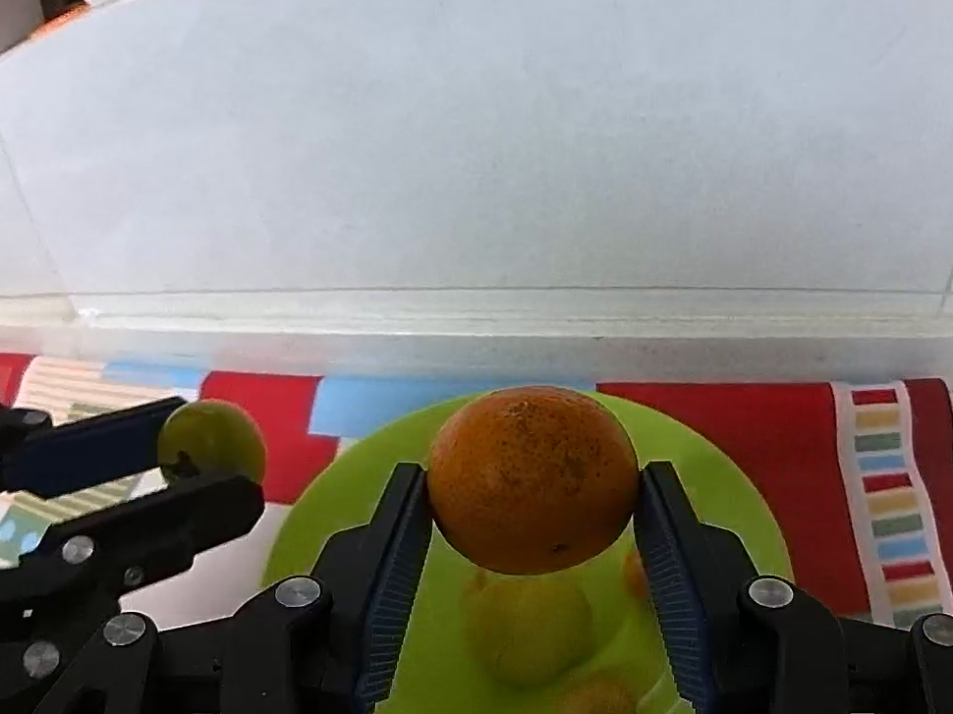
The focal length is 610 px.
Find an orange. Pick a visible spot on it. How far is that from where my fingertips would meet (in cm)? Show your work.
Where the fingertips would meet: at (538, 480), depth ≈ 12.9 cm
Orange: at (532, 473), depth ≈ 10.5 cm
Ahead = object depth - fingertip depth = 10.5 - 12.9 = -2.4 cm
Right of the fingertips ≈ -0.1 cm
Down from the fingertips ≈ -0.8 cm
Distance = √(ahead² + right² + down²) = √((-2.4)² + (-0.1)² + (-0.8)²) = 2.5 cm
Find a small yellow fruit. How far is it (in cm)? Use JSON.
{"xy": [597, 709], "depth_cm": 17.2}
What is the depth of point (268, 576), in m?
0.227
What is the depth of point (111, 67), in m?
0.251
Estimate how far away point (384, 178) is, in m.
0.283
